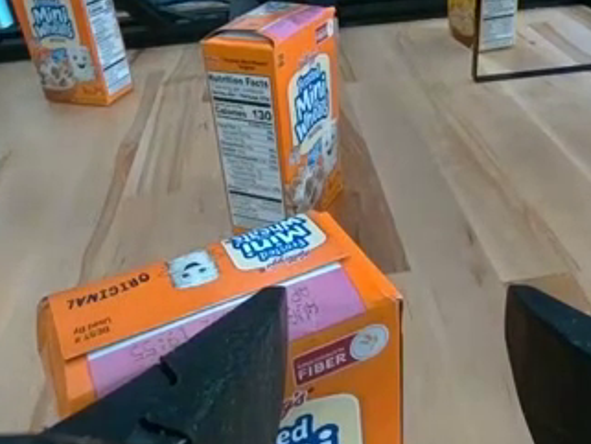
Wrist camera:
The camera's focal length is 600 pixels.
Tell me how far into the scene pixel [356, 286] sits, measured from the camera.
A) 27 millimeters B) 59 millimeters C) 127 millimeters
C) 127 millimeters
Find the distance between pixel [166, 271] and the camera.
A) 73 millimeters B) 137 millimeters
B) 137 millimeters
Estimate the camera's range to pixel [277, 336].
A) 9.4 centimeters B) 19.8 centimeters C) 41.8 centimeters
A) 9.4 centimeters
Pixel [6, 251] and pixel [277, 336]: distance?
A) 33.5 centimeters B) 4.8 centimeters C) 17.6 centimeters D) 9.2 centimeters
A) 33.5 centimeters
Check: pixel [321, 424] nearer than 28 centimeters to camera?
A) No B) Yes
B) Yes
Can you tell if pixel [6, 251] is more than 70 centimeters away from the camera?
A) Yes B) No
B) No
